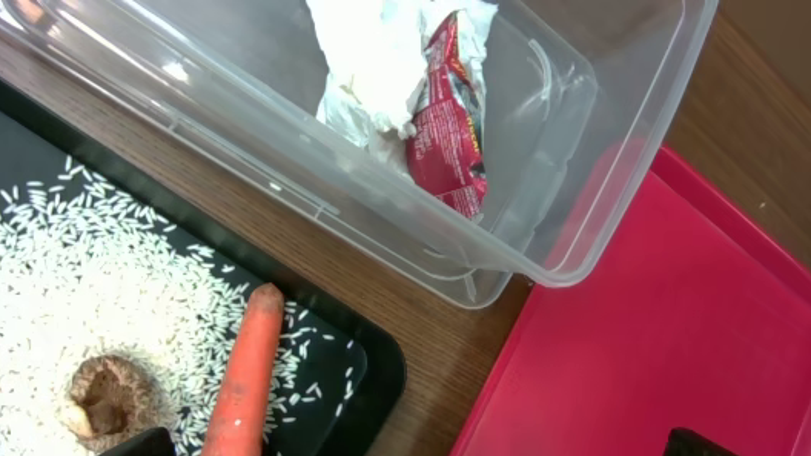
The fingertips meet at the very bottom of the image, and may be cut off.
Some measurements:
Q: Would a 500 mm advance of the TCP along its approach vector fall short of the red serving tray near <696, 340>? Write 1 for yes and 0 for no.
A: 0
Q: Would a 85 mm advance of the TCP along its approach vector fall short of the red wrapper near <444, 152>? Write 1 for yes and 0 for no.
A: 1
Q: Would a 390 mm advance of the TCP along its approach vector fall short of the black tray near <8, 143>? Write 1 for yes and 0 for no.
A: 0
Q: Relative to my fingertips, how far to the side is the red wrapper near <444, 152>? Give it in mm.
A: Right 11 mm
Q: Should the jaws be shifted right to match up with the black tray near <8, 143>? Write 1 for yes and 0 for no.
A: 0
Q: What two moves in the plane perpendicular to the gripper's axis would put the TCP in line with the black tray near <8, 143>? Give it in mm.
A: Left 192 mm, up 28 mm
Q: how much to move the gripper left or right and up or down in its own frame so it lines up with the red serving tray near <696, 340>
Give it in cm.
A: Right 20.4 cm, down 13.2 cm
